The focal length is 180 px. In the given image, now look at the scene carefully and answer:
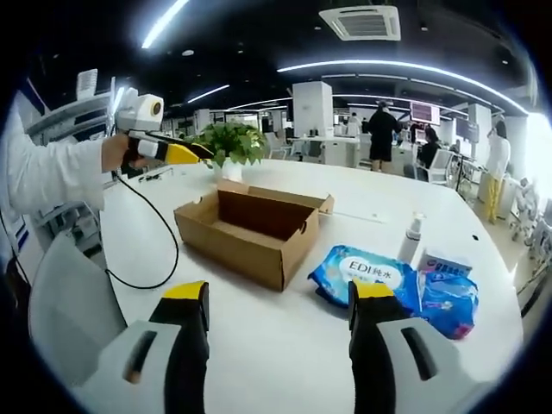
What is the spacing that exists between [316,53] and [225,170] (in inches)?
151.84

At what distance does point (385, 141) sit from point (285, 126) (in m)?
3.821

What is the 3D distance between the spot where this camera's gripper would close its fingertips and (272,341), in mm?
146

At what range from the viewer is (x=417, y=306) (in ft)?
0.545

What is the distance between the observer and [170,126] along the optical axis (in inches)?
196.91

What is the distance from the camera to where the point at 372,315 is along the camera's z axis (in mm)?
63

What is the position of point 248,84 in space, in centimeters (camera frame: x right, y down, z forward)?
(-85.8, -362.8, 458.1)

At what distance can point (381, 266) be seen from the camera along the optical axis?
255mm

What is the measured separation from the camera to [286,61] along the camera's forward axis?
331.4 cm

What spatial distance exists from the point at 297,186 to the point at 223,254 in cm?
49.4

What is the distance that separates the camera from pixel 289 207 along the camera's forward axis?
15.54 inches

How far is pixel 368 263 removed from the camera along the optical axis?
0.881 feet

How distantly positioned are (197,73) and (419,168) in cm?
508.6

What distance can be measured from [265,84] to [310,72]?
1451 mm

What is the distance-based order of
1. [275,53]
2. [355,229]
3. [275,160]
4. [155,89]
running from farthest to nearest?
[155,89] > [275,53] > [275,160] > [355,229]

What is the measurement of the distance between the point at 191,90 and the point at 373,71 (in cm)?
521.5

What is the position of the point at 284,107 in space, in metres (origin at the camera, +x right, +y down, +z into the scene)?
(0.220, -3.099, 5.235)

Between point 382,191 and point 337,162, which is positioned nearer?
point 382,191

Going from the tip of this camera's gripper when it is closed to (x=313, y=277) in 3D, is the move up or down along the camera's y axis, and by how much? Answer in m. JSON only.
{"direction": "down", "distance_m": 0.056}

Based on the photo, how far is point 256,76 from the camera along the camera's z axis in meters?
4.114

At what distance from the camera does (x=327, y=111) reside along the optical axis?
200.43 inches

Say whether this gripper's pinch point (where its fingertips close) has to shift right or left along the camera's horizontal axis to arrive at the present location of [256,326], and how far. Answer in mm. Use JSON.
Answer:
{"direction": "left", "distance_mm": 41}

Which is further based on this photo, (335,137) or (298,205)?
(335,137)

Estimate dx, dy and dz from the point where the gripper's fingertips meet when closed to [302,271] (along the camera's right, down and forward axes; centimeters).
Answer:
(3.5, 6.9, 19.3)

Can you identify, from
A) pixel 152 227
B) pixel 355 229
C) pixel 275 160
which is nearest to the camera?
pixel 355 229

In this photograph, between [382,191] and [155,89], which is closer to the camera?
[382,191]

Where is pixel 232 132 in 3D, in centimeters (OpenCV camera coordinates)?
(-19.4, -31.2, 73.0)
